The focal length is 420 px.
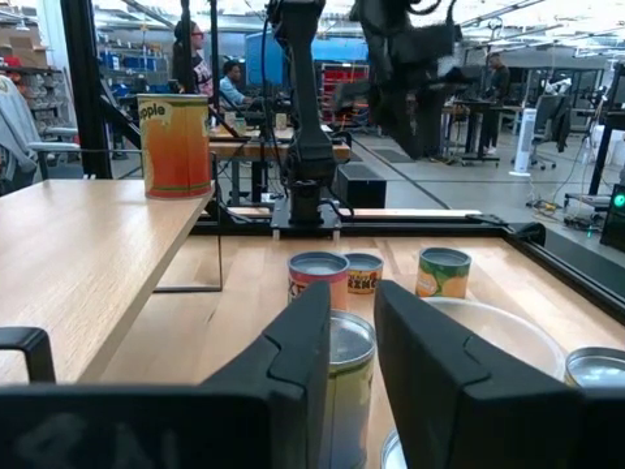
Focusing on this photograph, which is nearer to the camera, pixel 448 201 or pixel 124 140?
pixel 124 140

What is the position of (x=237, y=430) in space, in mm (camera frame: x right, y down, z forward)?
(-6, 16, 35)

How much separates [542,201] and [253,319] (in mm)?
4032

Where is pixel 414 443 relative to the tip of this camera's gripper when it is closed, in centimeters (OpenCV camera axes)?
(0.8, 2.1, -2.8)

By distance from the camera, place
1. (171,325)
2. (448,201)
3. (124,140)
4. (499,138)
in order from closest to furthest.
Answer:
(171,325)
(124,140)
(448,201)
(499,138)

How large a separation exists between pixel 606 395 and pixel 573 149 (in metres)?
5.64

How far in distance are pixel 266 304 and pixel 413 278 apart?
0.22 m

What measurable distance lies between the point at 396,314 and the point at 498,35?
17.546 feet

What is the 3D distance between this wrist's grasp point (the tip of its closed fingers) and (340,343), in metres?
0.17

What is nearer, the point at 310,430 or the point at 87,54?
the point at 310,430

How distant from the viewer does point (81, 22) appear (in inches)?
25.37

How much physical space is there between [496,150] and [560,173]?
800 mm

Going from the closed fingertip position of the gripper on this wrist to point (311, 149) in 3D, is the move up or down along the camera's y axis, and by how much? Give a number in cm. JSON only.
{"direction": "up", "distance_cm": 16.3}

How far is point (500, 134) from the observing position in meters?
5.18

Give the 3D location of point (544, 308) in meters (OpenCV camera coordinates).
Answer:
(0.291, 0.092, 0.526)

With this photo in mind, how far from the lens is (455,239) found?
2.528 feet

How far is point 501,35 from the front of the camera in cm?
453.2

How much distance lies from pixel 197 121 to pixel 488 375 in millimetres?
429

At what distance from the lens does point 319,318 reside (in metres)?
0.08

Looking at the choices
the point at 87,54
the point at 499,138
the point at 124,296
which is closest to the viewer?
the point at 124,296

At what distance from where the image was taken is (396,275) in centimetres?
61.8

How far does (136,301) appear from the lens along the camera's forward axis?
0.22 m

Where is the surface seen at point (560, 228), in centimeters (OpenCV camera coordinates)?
(224.5, -5.3, 380.7)

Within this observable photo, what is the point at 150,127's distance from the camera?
16.72 inches

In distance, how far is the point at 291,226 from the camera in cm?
76.0

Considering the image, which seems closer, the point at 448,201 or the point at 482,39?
the point at 448,201

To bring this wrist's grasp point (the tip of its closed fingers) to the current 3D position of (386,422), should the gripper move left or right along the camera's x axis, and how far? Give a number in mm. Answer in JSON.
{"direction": "right", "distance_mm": 48}
